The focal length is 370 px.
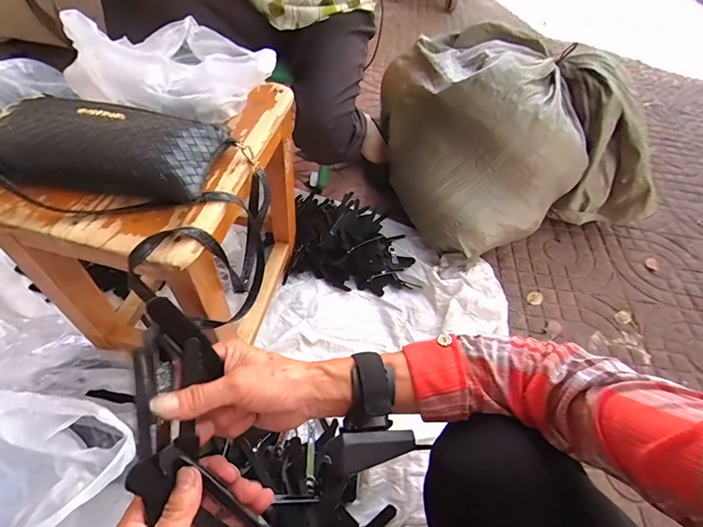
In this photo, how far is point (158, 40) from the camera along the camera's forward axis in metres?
0.514

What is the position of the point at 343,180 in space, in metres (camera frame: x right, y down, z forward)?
(-0.020, -0.226, 1.016)

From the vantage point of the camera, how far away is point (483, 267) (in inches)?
33.15

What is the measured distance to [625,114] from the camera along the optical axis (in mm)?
846

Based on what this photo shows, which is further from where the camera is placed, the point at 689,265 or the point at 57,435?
the point at 689,265

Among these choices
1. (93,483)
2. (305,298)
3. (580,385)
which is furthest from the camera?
(305,298)

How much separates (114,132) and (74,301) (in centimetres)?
24.5

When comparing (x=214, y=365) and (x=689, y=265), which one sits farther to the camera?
(x=689, y=265)

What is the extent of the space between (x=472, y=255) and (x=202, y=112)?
2.019ft

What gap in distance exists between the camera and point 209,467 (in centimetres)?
27.0

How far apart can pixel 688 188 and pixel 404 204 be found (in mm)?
1145

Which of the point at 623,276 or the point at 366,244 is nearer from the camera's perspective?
the point at 366,244

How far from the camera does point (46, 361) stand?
51.1 centimetres

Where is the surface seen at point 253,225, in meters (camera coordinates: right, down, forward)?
(-0.122, -0.047, 0.464)

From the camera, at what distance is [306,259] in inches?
30.46

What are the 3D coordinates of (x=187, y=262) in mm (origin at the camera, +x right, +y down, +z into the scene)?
(-149, -1, 339)

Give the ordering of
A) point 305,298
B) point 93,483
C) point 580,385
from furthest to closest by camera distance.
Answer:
point 305,298
point 93,483
point 580,385

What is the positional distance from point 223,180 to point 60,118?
15.0cm

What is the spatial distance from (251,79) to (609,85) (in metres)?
0.845

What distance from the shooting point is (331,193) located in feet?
3.328

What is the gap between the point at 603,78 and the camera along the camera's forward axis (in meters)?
0.880

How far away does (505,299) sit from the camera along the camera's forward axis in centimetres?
81.2

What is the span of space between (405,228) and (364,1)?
488mm
